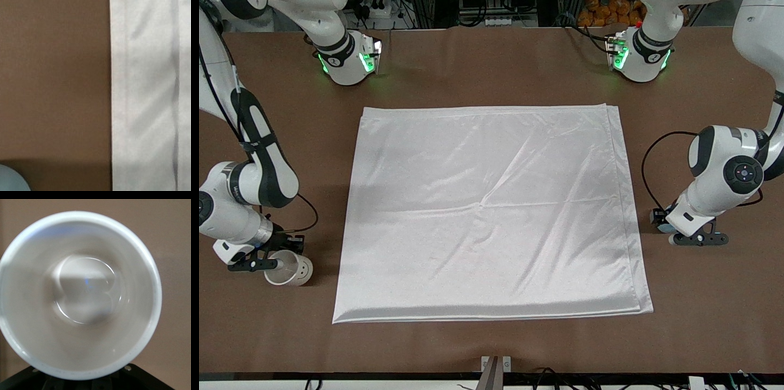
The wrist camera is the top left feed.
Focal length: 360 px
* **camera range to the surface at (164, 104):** 24 centimeters
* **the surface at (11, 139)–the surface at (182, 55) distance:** 13 centimeters
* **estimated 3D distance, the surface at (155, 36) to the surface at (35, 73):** 8 centimeters
